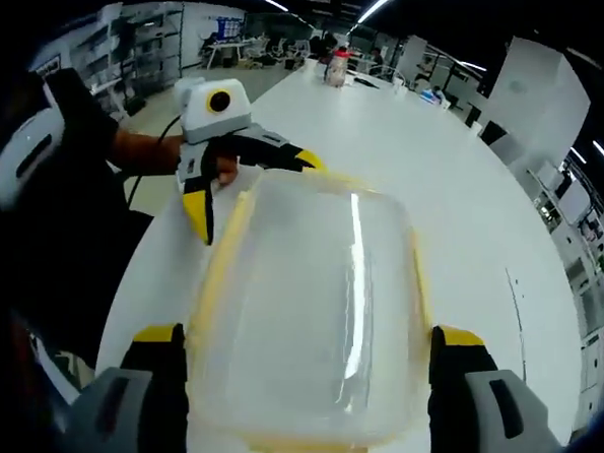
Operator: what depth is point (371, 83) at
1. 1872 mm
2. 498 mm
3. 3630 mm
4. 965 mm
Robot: 4
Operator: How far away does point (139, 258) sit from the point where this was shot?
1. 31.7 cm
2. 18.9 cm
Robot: 2
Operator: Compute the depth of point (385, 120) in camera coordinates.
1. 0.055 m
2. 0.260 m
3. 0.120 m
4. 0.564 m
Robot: 4
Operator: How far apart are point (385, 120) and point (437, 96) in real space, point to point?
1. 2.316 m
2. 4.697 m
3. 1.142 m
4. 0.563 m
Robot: 3
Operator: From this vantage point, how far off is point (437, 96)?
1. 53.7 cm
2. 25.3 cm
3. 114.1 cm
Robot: 3
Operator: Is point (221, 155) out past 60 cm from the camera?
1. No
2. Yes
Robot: 1
